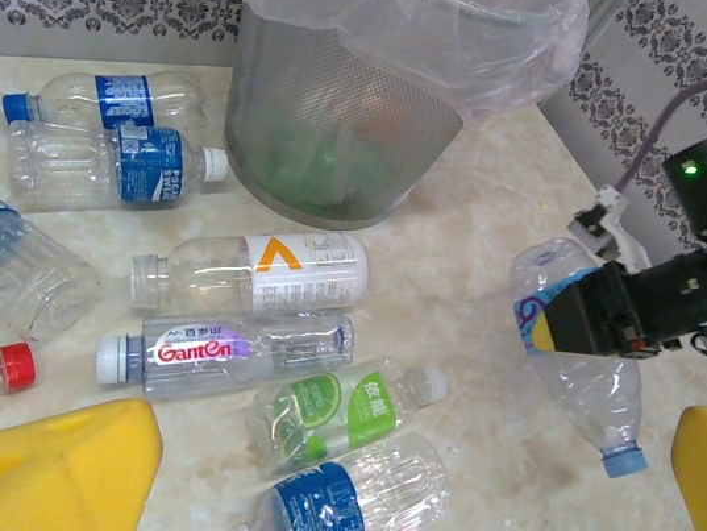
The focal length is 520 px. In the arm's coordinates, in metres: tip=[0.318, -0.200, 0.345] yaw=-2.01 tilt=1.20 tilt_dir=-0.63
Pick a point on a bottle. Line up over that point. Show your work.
Bottle: at (182, 355)
Where the gripper would land: below the picture
Gap right in the picture ≈ -0.042 m
Gap up in the picture ≈ 0.133 m
Picture right, in the arm's axes = (cos(yaw), sin(yaw)) = (cos(-2.01), sin(-2.01)) = (-0.425, -0.905)
Picture up, in the arm's axes = (-sin(yaw), cos(yaw)) = (0.905, -0.425)
Move = gap right × picture right + gap up × picture up = -0.042 × (-0.425, -0.905) + 0.133 × (0.905, -0.425) = (0.138, -0.019) m
New position = tip + move = (0.318, -0.200) + (0.138, -0.019) = (0.456, -0.219) m
Distance to move = √(0.138² + (-0.019)²) = 0.139 m
Lined up already (within 0.02 m)? 0.139 ≥ 0.02, so no
